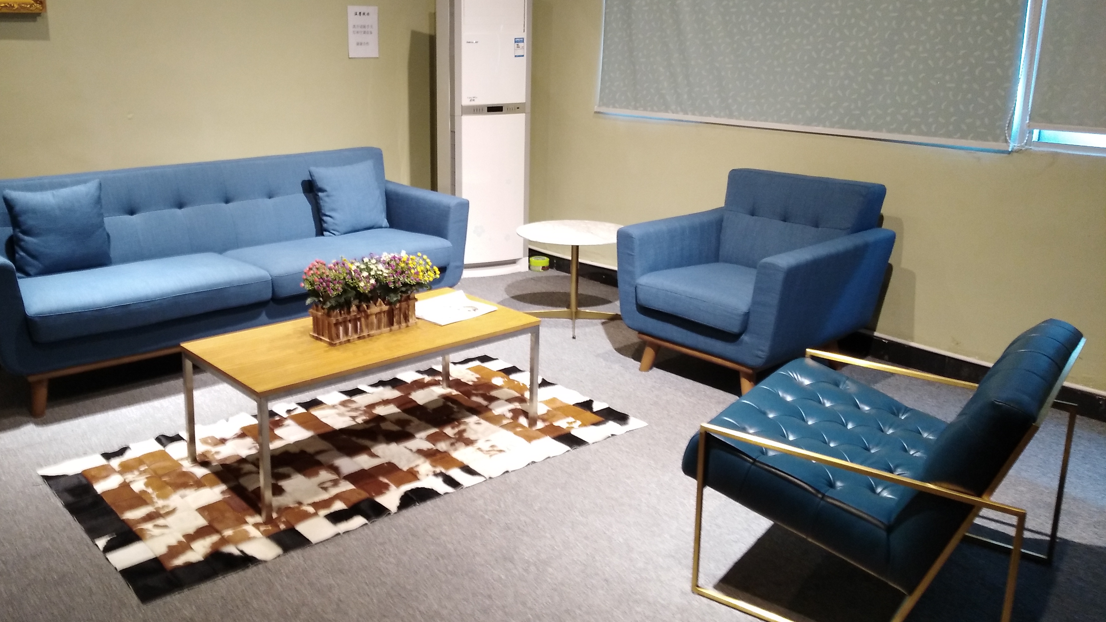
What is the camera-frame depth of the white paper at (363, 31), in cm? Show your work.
Edges: (362, 5), (363, 57)
True span across the line of sight ≈ 31.9 cm
Span in pixels = √((363 − 362)² + (57 − 5)²) = 52 px
Focal length ≈ 940 px
Distance from the camera = focal length × true span ÷ span in pixels = 940 × 31.9 ÷ 52 = 576.7 cm
